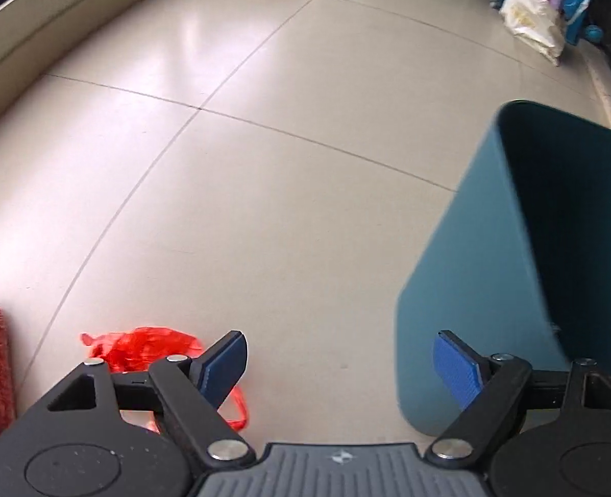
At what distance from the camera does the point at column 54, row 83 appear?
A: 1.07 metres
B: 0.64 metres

B

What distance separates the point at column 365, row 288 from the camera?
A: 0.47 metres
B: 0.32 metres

A

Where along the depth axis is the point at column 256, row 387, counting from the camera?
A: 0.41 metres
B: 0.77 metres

A

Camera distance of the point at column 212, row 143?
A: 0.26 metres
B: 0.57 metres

B

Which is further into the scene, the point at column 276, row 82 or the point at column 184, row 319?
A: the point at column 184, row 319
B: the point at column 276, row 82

B

